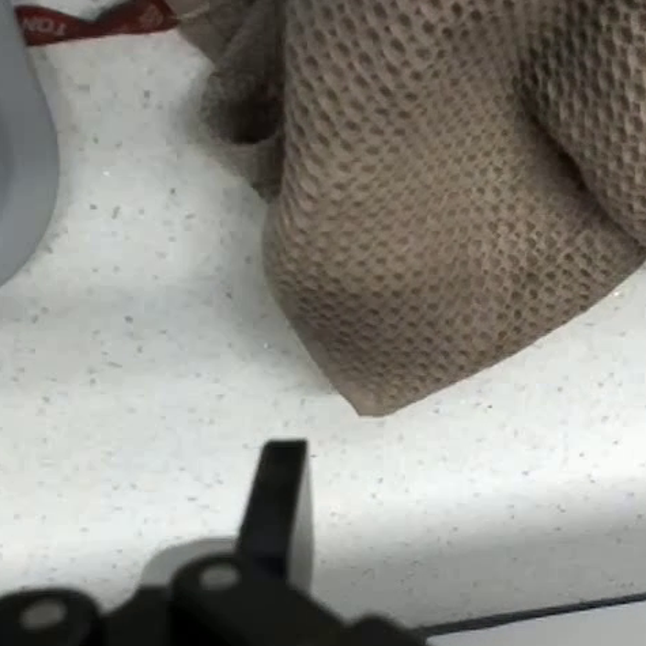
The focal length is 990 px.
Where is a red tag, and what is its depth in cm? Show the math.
Location: (139, 17)
Opposite edges: (20, 29), (169, 6)
Apparent size = √((169 − 20)² + (29 − 6)²) = 151 px
True size ≈ 3.8 cm
Distance from the camera = focal length × true size ÷ apparent size = 990 × 3.8 ÷ 151 = 24.9 cm
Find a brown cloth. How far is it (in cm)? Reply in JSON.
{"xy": [562, 78], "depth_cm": 26.1}
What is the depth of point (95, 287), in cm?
31.2
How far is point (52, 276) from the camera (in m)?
0.307
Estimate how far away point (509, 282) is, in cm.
30.1
